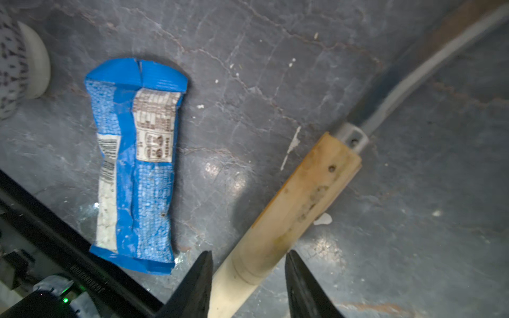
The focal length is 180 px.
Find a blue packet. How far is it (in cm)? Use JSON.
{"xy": [136, 91], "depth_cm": 10.2}
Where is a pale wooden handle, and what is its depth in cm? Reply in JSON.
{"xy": [329, 166], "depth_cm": 8.2}
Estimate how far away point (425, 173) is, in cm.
9.0
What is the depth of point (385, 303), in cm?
10.8
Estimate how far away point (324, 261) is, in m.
0.111
